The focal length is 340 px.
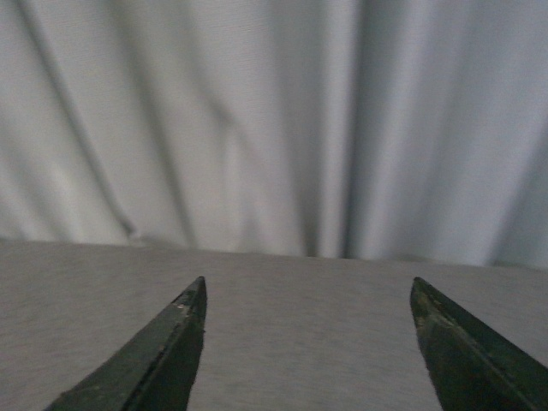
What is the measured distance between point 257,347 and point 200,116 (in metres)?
0.259

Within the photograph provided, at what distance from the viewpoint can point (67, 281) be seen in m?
0.433

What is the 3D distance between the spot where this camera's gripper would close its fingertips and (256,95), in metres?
0.260

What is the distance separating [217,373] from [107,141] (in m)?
0.260

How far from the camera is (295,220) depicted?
0.425 meters

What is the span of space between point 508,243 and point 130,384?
0.494m

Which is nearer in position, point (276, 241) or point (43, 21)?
point (43, 21)

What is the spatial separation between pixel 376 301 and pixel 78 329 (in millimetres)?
335

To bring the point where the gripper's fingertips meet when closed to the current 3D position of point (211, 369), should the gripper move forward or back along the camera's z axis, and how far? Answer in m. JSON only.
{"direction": "forward", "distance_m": 0.228}

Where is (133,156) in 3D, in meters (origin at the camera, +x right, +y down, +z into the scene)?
(-0.154, -0.058, 0.370)

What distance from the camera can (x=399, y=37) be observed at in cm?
32.0

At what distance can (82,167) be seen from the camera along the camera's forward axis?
0.408 meters

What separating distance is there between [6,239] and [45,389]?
28.9cm

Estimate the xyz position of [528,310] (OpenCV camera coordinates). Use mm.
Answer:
(286, 113, 379)

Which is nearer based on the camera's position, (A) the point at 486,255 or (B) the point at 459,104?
(B) the point at 459,104

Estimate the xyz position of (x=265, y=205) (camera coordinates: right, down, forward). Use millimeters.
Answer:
(-11, -5, 417)

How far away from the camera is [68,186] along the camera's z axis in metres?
0.440

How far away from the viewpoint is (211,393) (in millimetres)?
307

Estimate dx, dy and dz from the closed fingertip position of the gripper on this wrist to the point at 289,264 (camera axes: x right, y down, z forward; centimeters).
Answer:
(1.3, 5.0, 35.2)

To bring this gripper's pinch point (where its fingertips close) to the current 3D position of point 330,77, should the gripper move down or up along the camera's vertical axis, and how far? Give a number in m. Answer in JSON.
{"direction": "up", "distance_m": 0.154}

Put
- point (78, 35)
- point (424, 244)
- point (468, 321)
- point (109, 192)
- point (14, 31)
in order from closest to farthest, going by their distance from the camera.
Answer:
point (468, 321)
point (78, 35)
point (14, 31)
point (109, 192)
point (424, 244)

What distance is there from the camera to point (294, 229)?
1.426 ft

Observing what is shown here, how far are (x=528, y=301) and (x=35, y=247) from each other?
2.144 feet

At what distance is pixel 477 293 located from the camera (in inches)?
15.91

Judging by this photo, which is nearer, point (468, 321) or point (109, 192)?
point (468, 321)

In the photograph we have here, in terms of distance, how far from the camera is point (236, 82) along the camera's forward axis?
319 millimetres

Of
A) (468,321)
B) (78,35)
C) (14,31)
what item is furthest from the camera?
(14,31)
